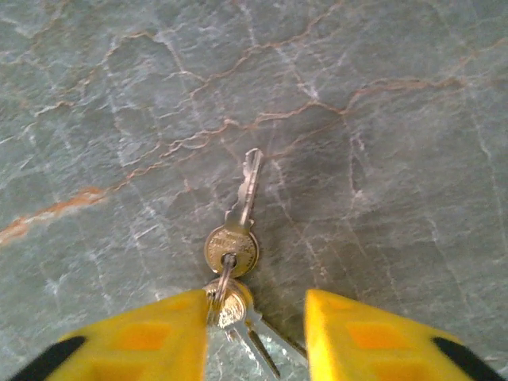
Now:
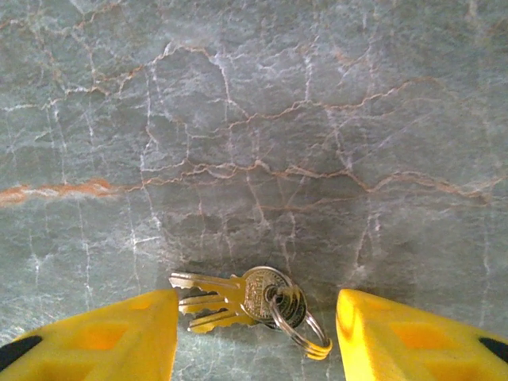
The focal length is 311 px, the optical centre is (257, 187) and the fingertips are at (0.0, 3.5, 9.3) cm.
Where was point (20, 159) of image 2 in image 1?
[12, 193]
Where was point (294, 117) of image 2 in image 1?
[248, 65]
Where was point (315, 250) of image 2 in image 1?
[309, 190]
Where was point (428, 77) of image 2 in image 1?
out of view
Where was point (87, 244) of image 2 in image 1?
[94, 254]
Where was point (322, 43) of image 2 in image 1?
out of view
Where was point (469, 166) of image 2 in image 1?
[433, 54]
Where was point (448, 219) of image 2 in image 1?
[429, 115]
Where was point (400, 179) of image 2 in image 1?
[369, 91]
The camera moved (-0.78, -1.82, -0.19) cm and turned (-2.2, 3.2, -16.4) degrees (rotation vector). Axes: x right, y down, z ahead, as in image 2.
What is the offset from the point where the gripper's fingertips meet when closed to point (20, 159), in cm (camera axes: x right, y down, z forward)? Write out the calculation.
Match in image 1: (12, 193)
Lens distortion: small
With the camera's turn undone = (12, 193) rotated by (2.2, -3.2, 16.4) degrees = (-8, 106)
Parallax in y = 106 - 159 = -53 px
Pixels from centre = 106 - 187 = -81 px
Depth = (focal length * move down - pixels from centre * move ahead) / parallax = (311 * (-1.82) - (-81) * (-0.19)) / (-53) = (-566.02 - 15.39) / (-53) = -581.41 / (-53) = 11.0 cm
Right of the camera = (x - centre x) * depth / focal length = (20 - 257) * 11.0 / 311 = -8.4 cm
Down from the camera = (y - centre y) * depth / focal length = (159 - 187) * 11.0 / 311 = -1.0 cm
From the fingertips = (right, down, depth) - fingertips = (-8.4, -1.0, 11.0) - (0.0, 3.5, 9.3) = (-8.4, -4.5, 1.7) cm
Between the fingers? no
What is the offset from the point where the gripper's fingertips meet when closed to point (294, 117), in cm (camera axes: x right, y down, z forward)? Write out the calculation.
Match in image 1: (248, 65)
Lens distortion: small
With the camera's turn undone = (248, 65) rotated by (2.2, -3.2, 16.4) degrees = (268, 51)
Parallax in y = 51 - 117 = -66 px
Pixels from centre = 51 - 187 = -136 px
Depth = (focal length * move down - pixels from centre * move ahead) / parallax = (311 * (-1.82) - (-136) * (-0.19)) / (-66) = (-566.02 - 25.84) / (-66) = -591.86 / (-66) = 9.0 cm
Right of the camera = (x - centre x) * depth / focal length = (294 - 257) * 9.0 / 311 = 1.1 cm
Down from the camera = (y - centre y) * depth / focal length = (117 - 187) * 9.0 / 311 = -2.0 cm
From the fingertips = (right, down, depth) - fingertips = (1.1, -2.0, 9.0) - (0.0, 3.5, 9.3) = (1.1, -5.5, -0.3) cm
Between the fingers? no
